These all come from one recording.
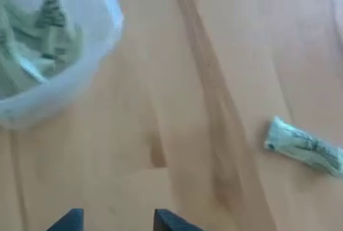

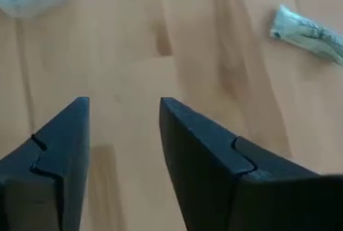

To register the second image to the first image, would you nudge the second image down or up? down
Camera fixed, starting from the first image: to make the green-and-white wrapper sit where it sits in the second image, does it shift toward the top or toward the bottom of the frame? toward the top
